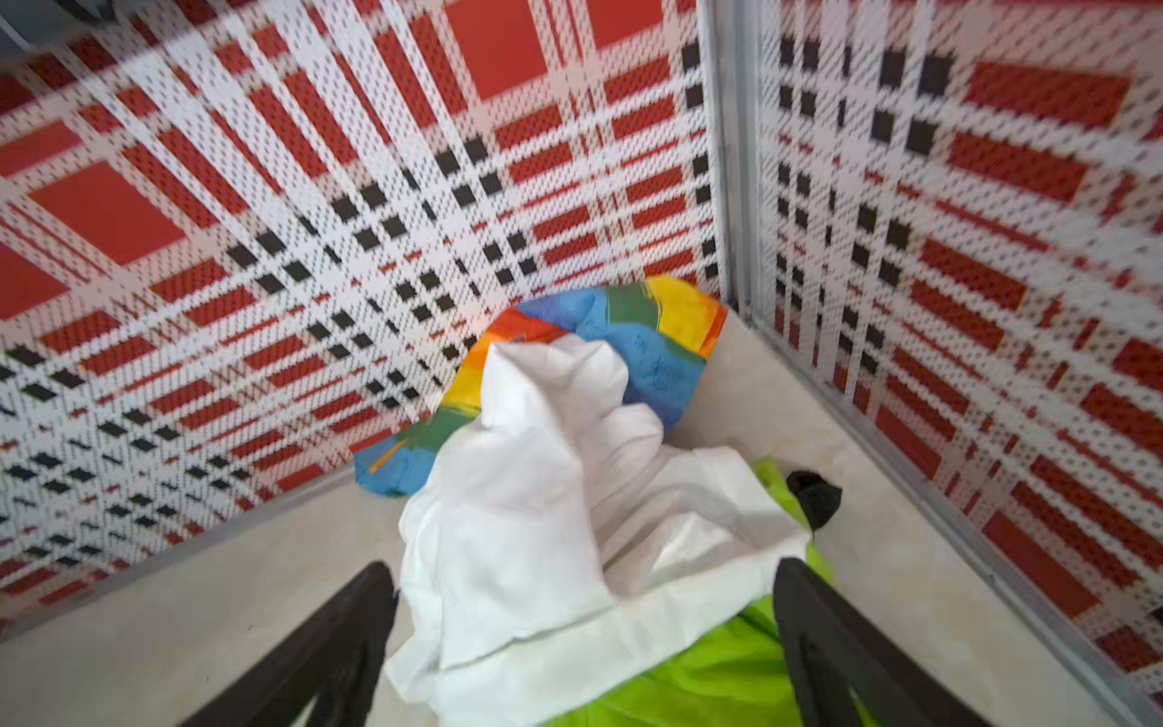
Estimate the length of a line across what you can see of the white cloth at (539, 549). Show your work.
True size ≈ 21.0 cm
Edges: (435, 462), (667, 657)
Size in the image = sqrt((667 - 435)^2 + (657 - 462)^2) = 303 px
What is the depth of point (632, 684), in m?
0.220
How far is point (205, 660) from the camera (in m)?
0.425
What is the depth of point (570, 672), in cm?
22.8
